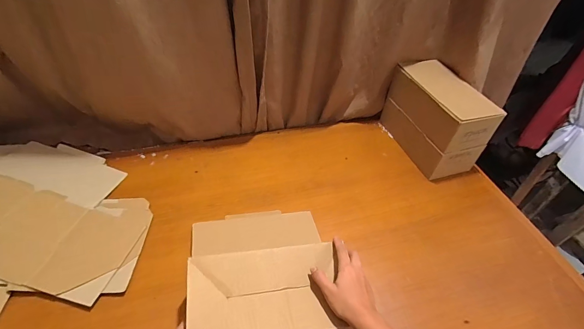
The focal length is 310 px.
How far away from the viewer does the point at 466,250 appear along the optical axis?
679mm

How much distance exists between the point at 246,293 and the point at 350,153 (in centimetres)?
51.1

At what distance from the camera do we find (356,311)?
440 mm

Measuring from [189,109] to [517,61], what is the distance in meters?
0.83

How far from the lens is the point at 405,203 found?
2.544 ft

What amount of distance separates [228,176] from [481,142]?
0.64 metres

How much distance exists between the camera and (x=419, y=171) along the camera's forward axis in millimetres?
838

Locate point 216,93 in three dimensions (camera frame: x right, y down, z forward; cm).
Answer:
(-18.3, -17.3, 75.0)

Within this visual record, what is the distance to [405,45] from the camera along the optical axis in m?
0.79

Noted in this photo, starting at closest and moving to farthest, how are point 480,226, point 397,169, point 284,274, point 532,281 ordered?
point 284,274 → point 532,281 → point 480,226 → point 397,169

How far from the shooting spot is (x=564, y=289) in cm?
61.9

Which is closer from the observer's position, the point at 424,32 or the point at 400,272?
the point at 400,272

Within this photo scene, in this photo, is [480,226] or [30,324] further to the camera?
[480,226]

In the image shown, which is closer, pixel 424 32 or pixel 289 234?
pixel 289 234

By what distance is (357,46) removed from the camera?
774 mm

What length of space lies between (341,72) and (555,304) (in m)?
0.68

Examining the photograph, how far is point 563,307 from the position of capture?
0.60 m

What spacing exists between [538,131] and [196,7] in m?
1.19

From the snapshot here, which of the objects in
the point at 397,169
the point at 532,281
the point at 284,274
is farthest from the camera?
the point at 397,169

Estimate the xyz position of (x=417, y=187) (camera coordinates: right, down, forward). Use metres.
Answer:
(0.327, 0.059, 0.804)

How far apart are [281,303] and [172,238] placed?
0.30 m

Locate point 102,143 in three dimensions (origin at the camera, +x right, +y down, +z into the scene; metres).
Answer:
(-0.539, -0.060, 0.877)

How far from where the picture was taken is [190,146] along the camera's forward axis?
2.855 feet
